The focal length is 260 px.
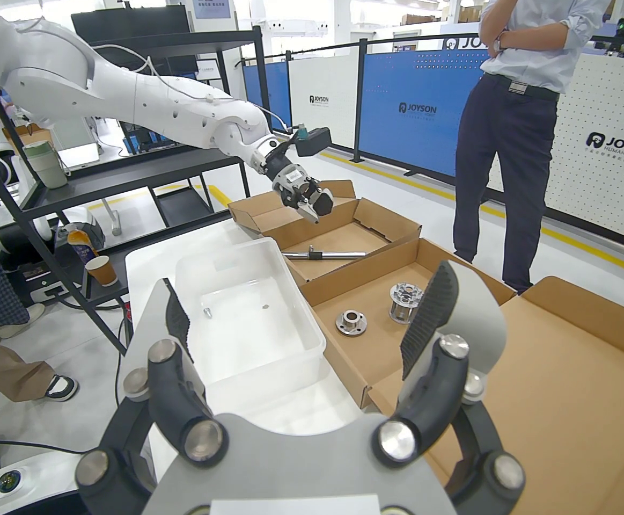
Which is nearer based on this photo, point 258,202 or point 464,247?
point 258,202

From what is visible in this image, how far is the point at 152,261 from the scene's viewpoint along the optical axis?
2.035ft

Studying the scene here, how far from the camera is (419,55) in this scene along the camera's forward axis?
192.2cm

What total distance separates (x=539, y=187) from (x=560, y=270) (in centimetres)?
81.0

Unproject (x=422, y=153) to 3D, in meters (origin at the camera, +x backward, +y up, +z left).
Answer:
(-2.243, 0.912, -0.981)

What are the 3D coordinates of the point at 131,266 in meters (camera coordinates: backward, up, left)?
(-0.608, -0.024, 0.433)

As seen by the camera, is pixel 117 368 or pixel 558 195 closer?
pixel 117 368

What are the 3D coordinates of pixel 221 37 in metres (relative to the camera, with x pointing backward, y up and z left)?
(-0.687, 0.627, 0.262)

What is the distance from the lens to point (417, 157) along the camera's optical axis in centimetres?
229.9

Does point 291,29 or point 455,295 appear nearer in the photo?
point 455,295

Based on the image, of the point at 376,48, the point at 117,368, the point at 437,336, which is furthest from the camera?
the point at 376,48

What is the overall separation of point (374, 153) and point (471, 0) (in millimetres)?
2614

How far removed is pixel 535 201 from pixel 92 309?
5.284 ft

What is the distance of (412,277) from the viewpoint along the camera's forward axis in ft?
1.823

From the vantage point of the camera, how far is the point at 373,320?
476 millimetres

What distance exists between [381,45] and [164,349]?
3.117 meters

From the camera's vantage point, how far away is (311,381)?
1.232 feet

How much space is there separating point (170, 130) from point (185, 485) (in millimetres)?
552

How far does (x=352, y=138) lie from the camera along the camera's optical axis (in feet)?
9.180

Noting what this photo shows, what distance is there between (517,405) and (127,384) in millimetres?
399

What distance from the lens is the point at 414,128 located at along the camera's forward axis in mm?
2209

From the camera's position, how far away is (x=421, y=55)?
75.25 inches

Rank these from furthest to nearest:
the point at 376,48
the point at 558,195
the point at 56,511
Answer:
1. the point at 376,48
2. the point at 558,195
3. the point at 56,511
